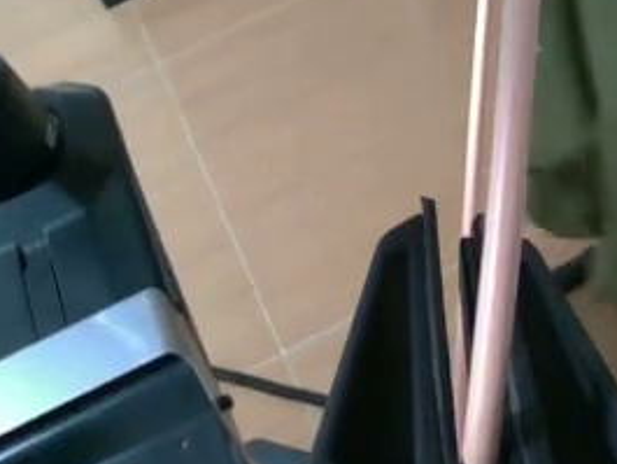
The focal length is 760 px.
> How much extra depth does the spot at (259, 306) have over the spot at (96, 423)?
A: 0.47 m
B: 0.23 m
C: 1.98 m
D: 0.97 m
D
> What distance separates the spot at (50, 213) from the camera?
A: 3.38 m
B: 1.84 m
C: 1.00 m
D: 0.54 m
D
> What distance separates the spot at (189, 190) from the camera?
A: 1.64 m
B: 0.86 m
A
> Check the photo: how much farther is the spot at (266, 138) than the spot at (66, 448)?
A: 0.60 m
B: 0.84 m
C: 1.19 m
C
